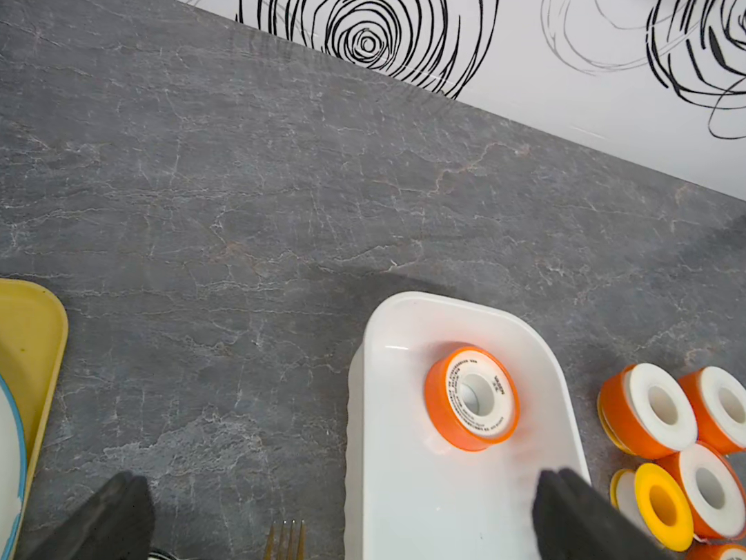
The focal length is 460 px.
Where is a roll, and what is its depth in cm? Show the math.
Position in the image: (646, 414)
Opposite edges: (606, 433), (685, 393)
Apparent span = √((685 - 606)² + (433 - 393)²) = 89 px
Physical span ≈ 7.9 cm
Depth = focal length · physical span / apparent span = 460 · 7.9 / 89 = 40.8 cm
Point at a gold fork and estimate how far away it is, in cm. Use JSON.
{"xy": [283, 558], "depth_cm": 28.3}
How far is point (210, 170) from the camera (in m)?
0.421
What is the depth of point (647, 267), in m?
0.567
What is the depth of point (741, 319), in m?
0.580
